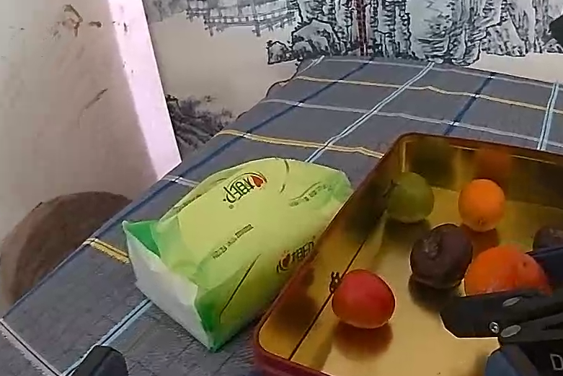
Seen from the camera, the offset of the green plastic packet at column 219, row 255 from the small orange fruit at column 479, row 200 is 167 millimeters to the left, 33 millimeters down and 56 millimeters back.
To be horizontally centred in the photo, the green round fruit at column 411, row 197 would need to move left.
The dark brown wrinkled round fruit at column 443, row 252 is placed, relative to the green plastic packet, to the right in this shot.
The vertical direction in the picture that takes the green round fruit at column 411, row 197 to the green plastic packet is down.
